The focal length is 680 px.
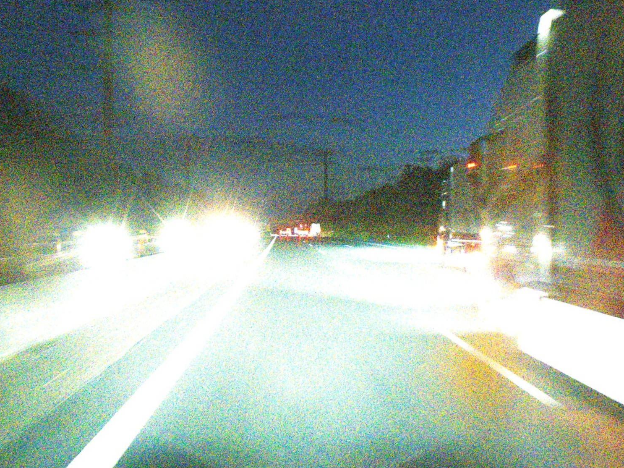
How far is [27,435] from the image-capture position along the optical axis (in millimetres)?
4935

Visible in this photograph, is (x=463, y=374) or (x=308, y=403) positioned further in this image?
(x=463, y=374)

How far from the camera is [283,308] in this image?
12967 mm

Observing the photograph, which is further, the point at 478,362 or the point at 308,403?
the point at 478,362

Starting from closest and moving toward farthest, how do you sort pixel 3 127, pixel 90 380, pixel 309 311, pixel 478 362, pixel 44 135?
pixel 90 380
pixel 478 362
pixel 309 311
pixel 3 127
pixel 44 135

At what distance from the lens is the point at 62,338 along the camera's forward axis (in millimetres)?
9224

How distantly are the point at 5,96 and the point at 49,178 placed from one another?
436 inches

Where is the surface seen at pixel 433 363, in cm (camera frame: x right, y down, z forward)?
(138, 140, 774)

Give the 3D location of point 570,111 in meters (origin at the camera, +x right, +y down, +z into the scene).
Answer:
(2.60, -1.18, 6.84)

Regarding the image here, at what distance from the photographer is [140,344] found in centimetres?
868

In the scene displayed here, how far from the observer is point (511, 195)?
8.36m

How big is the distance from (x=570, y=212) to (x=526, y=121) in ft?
5.82

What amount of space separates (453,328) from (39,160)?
2843 inches

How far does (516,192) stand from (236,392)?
4.36 metres

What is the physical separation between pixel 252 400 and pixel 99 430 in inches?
54.8

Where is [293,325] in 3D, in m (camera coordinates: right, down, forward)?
(-0.30, 1.37, 10.62)

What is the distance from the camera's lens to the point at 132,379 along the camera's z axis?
22.1 feet

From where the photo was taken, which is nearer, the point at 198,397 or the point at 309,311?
the point at 198,397

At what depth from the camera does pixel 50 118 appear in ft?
244

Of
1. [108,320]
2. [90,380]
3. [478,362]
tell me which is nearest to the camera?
[90,380]

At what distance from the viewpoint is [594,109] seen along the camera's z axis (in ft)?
21.4

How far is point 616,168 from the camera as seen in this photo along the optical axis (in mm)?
5842

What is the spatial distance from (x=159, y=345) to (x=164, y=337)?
63 centimetres
